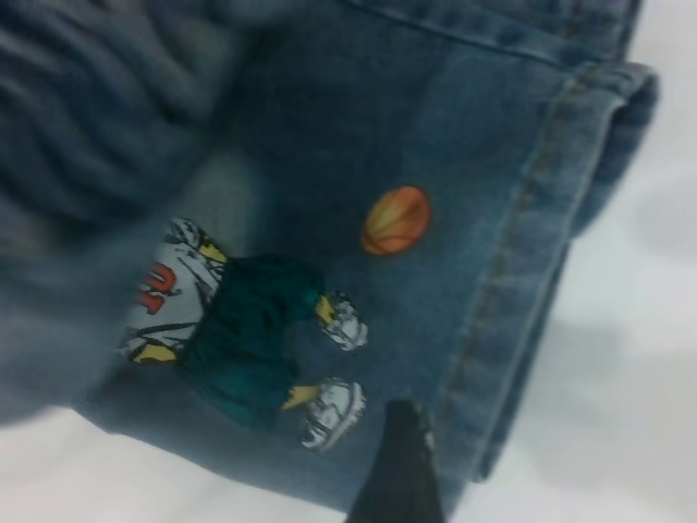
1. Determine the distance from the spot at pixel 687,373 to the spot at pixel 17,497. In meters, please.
0.311 meters
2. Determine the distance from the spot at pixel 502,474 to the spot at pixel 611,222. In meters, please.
0.105 meters
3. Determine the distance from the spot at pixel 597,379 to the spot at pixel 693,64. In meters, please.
0.119 meters
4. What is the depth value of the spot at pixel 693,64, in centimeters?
24.0 centimeters
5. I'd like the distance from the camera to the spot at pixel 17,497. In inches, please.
13.2 inches
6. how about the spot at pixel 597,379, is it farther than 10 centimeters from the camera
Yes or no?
yes
